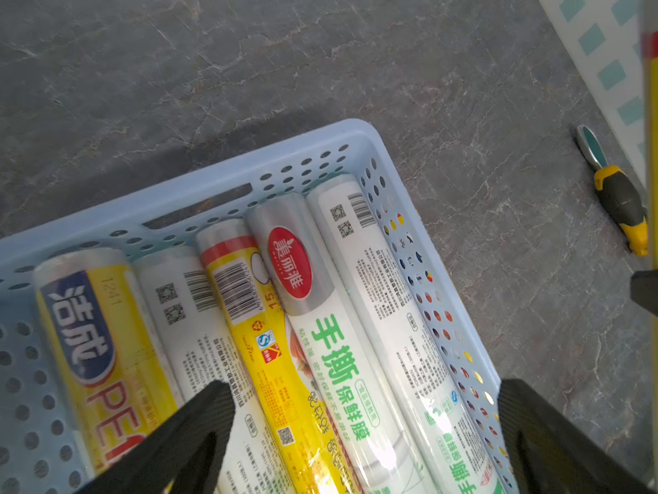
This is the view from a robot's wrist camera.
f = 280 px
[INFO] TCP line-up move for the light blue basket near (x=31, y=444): left 16.7 centimeters; down 6.1 centimeters
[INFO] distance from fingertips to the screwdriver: 39.2 centimeters
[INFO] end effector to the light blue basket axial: 2.0 centimeters
